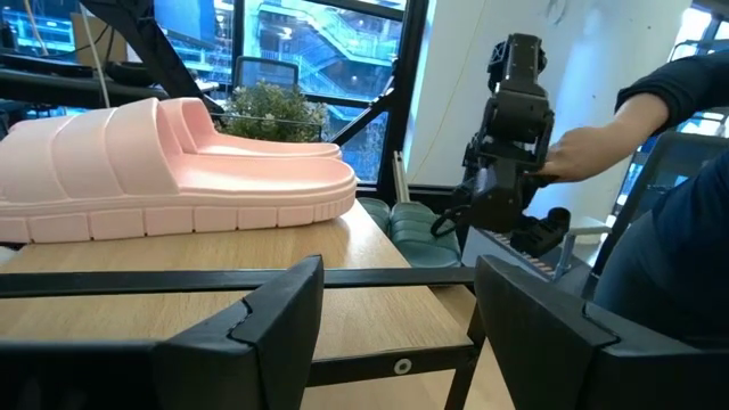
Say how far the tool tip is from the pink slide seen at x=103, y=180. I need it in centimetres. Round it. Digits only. 17
